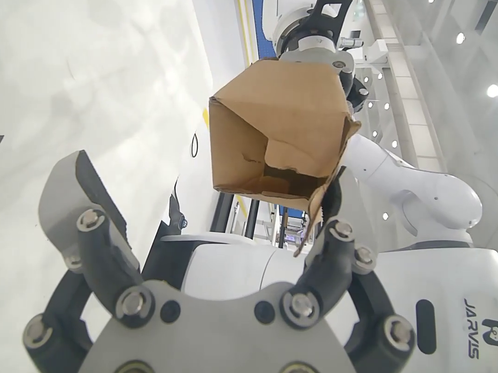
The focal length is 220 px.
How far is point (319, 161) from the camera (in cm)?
12.5
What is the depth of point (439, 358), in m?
0.246
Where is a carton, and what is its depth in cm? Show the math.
Pixel: (280, 111)
Edges: (208, 108), (344, 148)
Span in the image = √((344 - 208)² + (148 - 108)²) = 142 px
Actual span ≈ 8.1 cm
Distance from the camera = focal length · actual span / span in the image = 220 · 8.1 / 142 = 12.5 cm
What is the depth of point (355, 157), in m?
0.484
